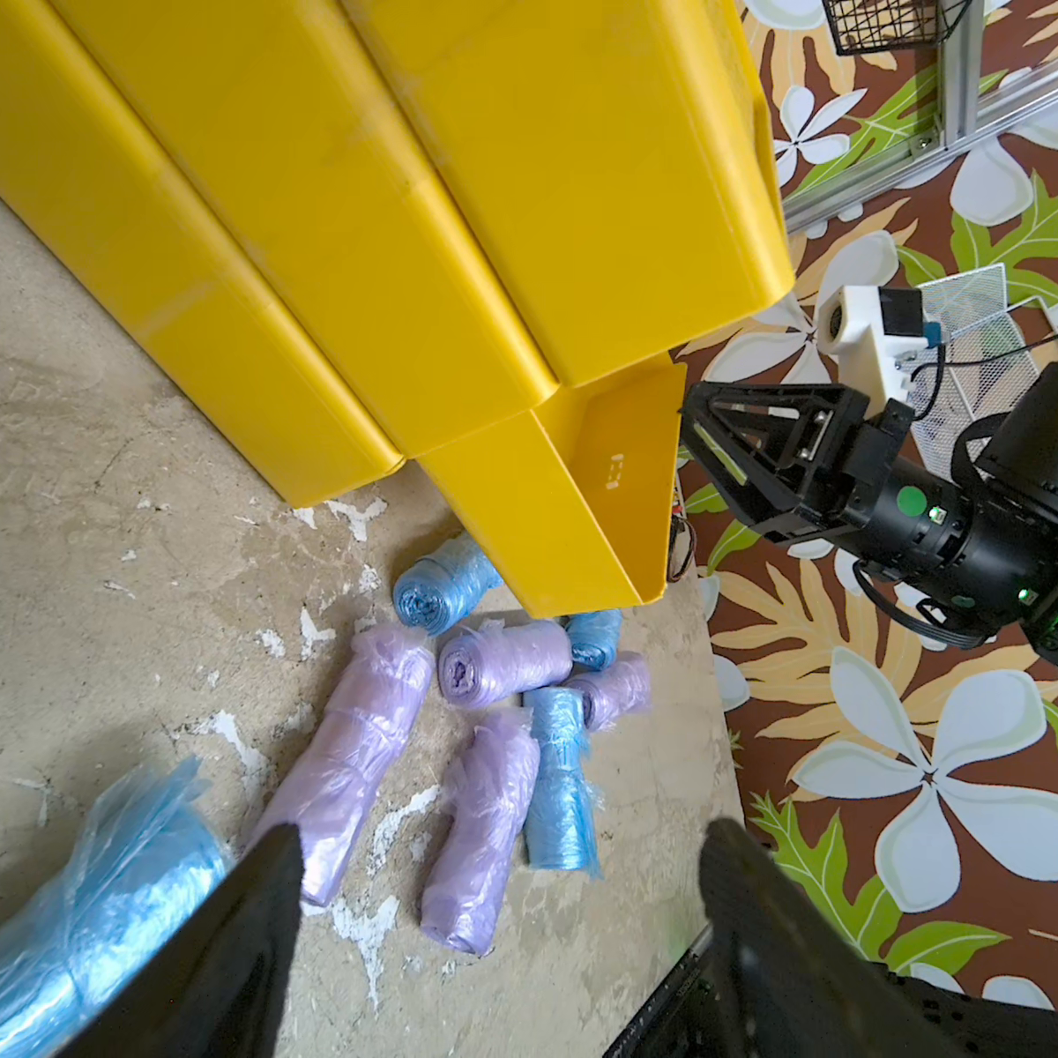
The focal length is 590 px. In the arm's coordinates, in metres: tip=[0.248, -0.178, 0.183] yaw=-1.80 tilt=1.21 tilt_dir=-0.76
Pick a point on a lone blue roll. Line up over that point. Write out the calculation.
Lone blue roll: at (39, 945)
Where the gripper would land: (116, 849)
Gap right in the image ≈ -0.012 m
Gap up in the image ≈ -0.021 m
Image right, in the arm's axes = (cos(yaw), sin(yaw)) = (cos(-1.80), sin(-1.80)) = (-0.227, -0.974)
Image up, in the arm's axes = (-sin(yaw), cos(yaw)) = (0.974, -0.227)
Move = gap right * image right + gap up * image up = -0.012 * (-0.227, -0.974) + (-0.021) * (0.974, -0.227) = (-0.018, 0.016) m
New position = tip + move = (0.248, -0.178) + (-0.018, 0.016) = (0.230, -0.162) m
Distance to move = sqrt((-0.018)^2 + 0.016^2) = 0.024 m
Lined up already (within 0.02 m)? 0.024 >= 0.02, so no
